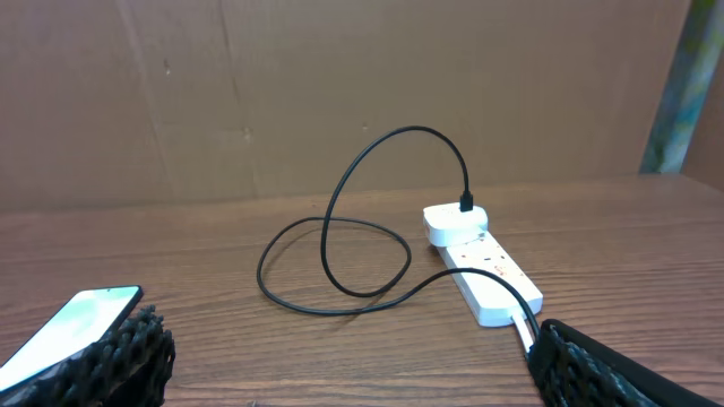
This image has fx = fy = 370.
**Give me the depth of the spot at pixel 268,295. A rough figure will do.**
In this image, the depth of the spot at pixel 268,295 is roughly 39 cm.

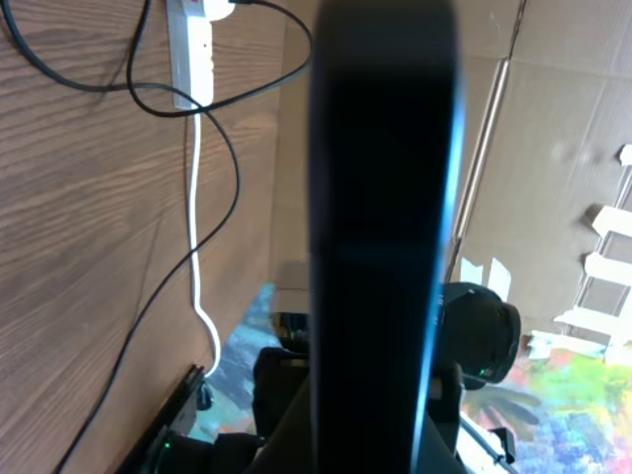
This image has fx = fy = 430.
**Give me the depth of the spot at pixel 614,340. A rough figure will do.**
In this image, the depth of the spot at pixel 614,340 is roughly 98 cm.

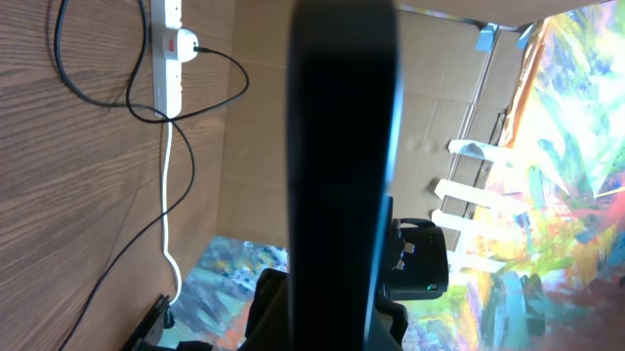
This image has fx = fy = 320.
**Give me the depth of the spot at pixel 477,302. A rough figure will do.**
In this image, the depth of the spot at pixel 477,302 is roughly 120 cm.

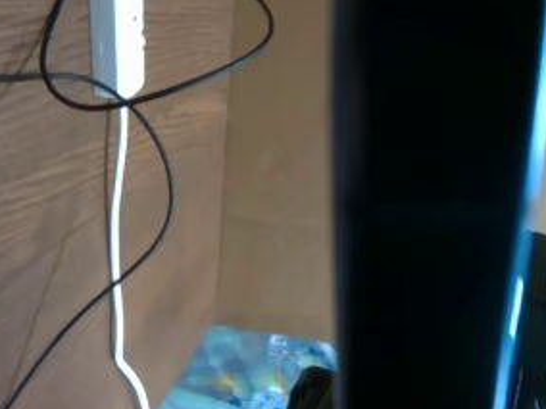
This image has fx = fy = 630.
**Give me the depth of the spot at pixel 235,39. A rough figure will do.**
In this image, the depth of the spot at pixel 235,39 is roughly 101 cm.

